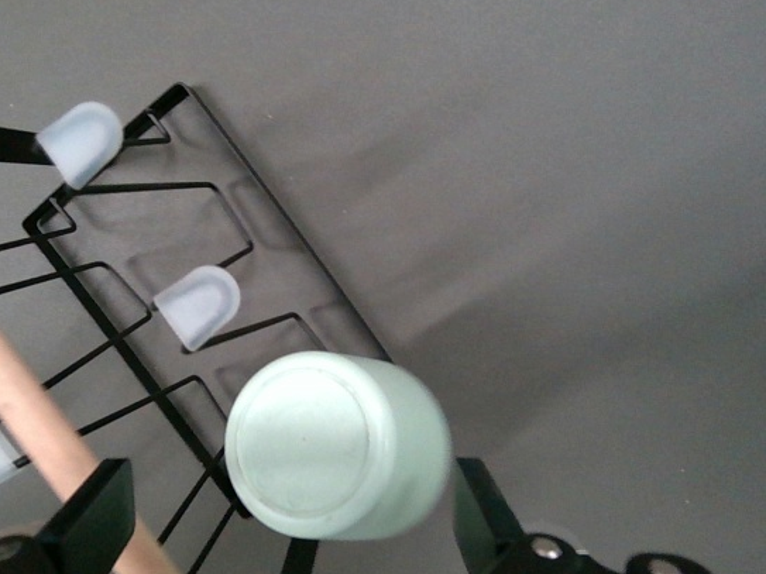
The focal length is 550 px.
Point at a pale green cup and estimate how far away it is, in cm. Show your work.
Position in the image: (335, 447)
Endpoints: (338, 354), (338, 539)
Size in the image = 539 - 354 = 185 px
True size: about 5.4 cm
Distance = focal length * true size / size in the image = 550 * 5.4 / 185 = 16.1 cm
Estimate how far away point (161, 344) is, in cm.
33.4
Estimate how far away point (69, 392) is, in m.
0.346
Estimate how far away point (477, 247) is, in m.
0.306
